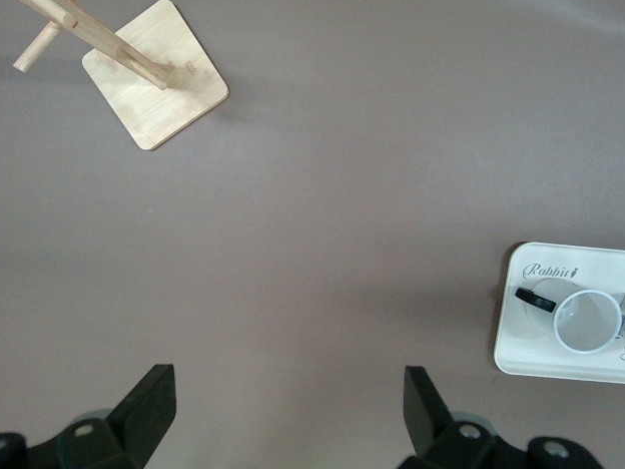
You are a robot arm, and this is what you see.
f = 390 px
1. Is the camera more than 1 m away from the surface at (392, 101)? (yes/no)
No
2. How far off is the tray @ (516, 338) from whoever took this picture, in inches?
Approx. 24.8 in
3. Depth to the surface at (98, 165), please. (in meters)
Approx. 0.598 m
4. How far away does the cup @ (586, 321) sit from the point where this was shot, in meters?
Approx. 0.571 m
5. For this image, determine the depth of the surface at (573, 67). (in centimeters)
Approx. 57.6 cm
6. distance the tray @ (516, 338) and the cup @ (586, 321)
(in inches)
Approx. 4.1 in
